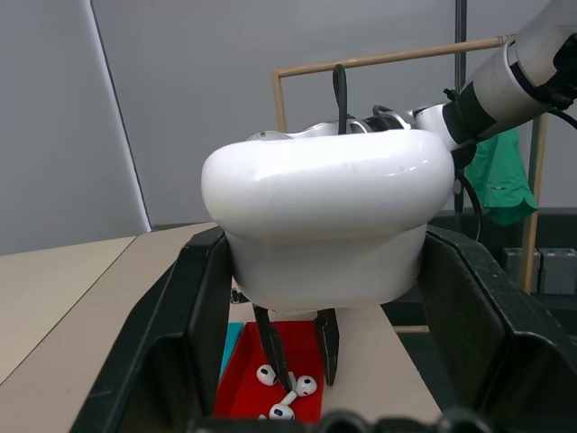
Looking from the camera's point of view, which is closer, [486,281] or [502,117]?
[486,281]

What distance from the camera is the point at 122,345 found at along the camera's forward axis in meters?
0.061

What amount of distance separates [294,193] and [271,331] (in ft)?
0.826

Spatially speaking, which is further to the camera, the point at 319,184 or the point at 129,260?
the point at 129,260

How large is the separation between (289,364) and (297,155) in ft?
0.938

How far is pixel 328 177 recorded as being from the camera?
7.3 centimetres

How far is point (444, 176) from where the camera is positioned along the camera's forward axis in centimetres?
7.5

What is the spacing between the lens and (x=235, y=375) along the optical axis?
30.0cm

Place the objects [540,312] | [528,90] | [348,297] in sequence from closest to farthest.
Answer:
[540,312], [348,297], [528,90]

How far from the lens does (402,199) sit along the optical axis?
7.3 centimetres

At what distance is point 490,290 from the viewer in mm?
65

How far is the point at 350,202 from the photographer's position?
73 mm

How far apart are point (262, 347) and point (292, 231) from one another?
253mm

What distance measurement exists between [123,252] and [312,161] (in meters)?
0.664

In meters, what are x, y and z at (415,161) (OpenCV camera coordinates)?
(0.026, -0.011, 0.073)

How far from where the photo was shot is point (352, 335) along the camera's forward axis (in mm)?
346

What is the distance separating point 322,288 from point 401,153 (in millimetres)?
39

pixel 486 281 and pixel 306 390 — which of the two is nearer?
pixel 486 281

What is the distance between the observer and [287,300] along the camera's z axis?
0.309 ft

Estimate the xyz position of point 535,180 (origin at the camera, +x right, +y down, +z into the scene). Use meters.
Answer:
(0.595, -0.085, 0.849)

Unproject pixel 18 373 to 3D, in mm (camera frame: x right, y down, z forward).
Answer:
(-276, 160, 356)

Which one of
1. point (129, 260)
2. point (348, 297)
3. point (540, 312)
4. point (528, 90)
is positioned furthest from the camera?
point (129, 260)

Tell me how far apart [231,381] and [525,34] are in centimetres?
35.6
